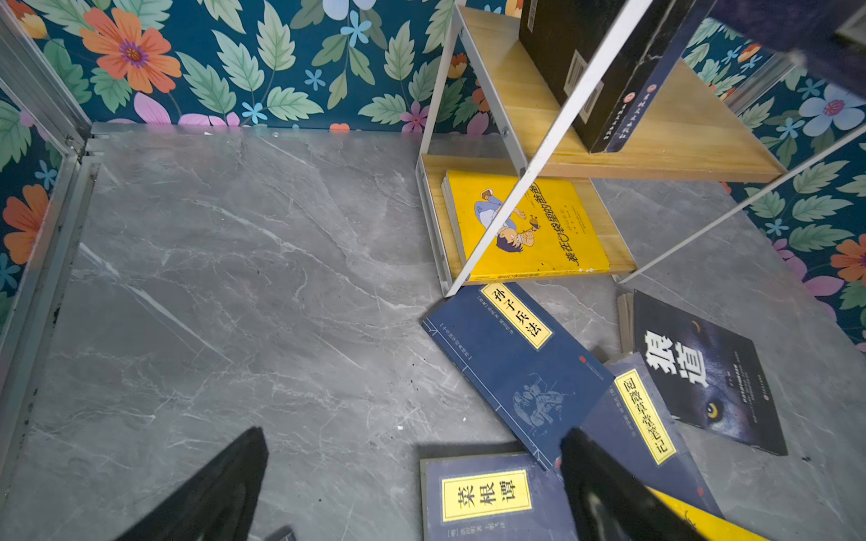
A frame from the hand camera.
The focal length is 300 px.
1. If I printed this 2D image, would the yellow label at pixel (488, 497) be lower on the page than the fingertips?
yes
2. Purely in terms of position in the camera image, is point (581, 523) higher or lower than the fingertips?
lower
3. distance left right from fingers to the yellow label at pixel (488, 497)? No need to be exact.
7 centimetres to the right
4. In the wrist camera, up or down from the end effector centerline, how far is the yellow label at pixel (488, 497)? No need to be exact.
22 centimetres down
